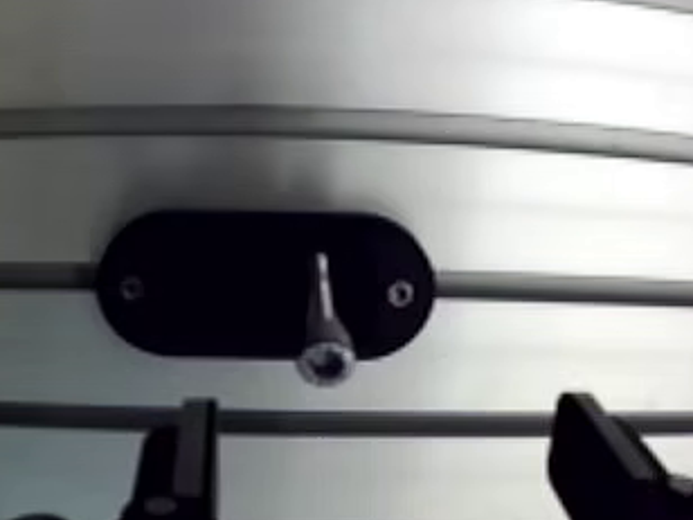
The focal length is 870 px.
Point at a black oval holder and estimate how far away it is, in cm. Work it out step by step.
Pixel: (264, 282)
Edge pixels: (95, 294), (434, 301)
Size in the image = sqrt((434 - 95)**2 + (301 - 294)**2) = 339 px
Actual size ~ 10.4 cm
Depth = focal length * actual size / size in the image = 870 * 10.4 / 339 = 26.7 cm
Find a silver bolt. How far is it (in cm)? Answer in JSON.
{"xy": [320, 325], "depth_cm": 22.7}
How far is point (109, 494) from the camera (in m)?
0.303
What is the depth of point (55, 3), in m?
0.243
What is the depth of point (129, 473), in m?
0.300
